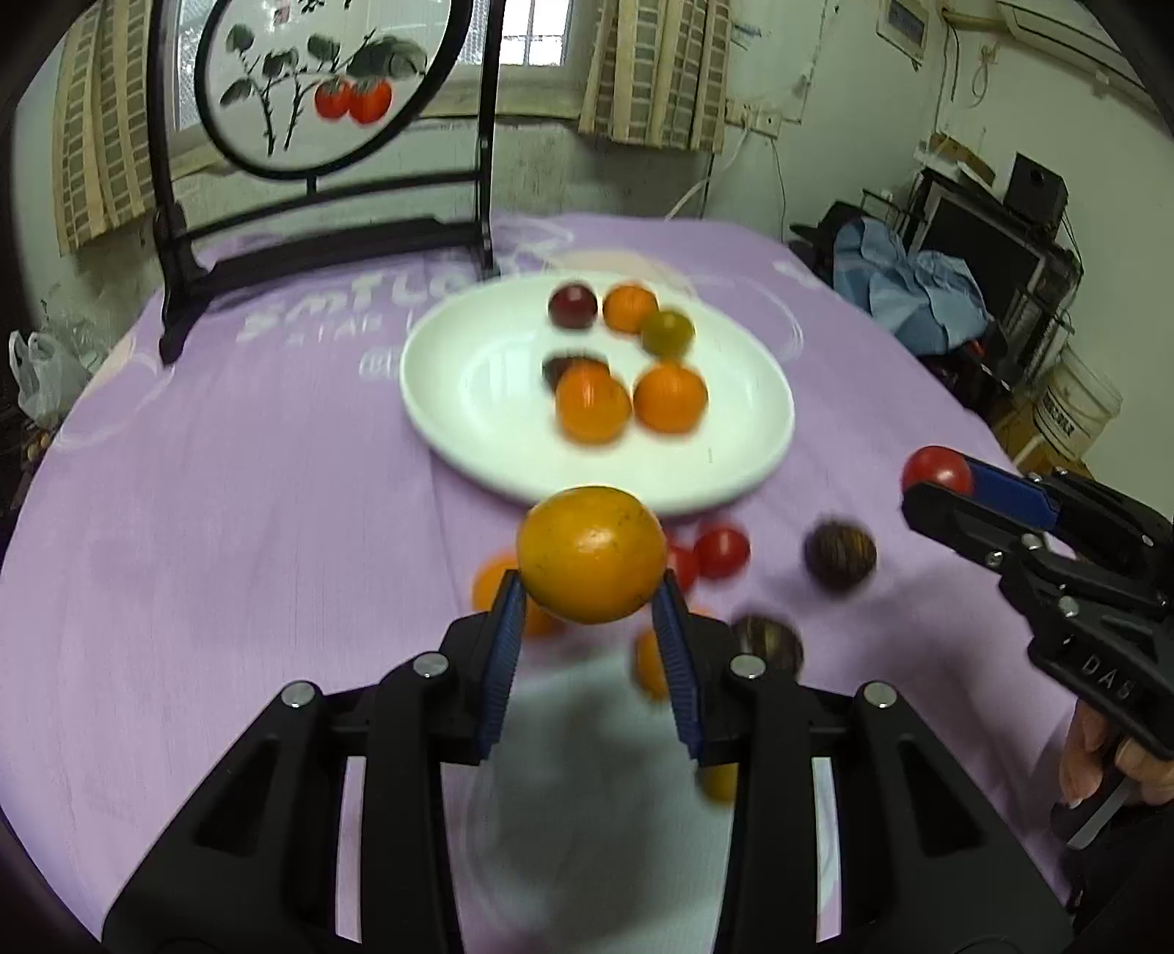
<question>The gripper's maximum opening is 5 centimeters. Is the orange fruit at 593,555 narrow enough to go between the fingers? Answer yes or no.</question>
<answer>yes</answer>
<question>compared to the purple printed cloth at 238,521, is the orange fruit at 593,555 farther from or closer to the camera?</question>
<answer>closer</answer>
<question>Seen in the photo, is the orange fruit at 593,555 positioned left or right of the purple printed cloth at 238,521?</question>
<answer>right</answer>
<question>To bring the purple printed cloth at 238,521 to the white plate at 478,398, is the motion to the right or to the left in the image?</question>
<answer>right</answer>
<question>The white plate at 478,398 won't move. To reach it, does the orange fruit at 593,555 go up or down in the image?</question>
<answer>up</answer>
